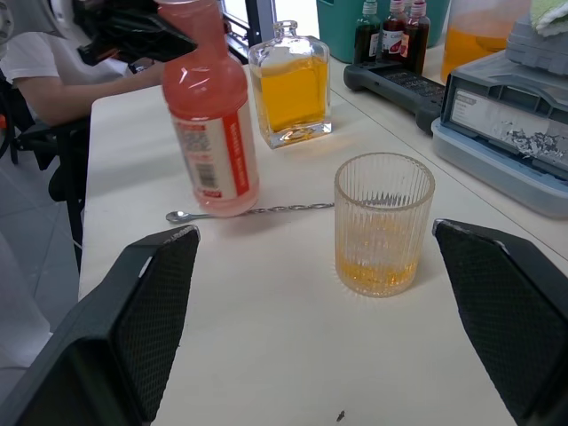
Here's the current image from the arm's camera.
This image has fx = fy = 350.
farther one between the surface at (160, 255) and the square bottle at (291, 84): square bottle at (291, 84)
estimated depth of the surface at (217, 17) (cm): 22.7
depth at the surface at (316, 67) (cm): 41.3
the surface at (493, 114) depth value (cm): 34.8
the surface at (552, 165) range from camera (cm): 31.8
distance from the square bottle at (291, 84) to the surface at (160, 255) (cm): 38.1
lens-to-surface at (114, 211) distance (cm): 37.9
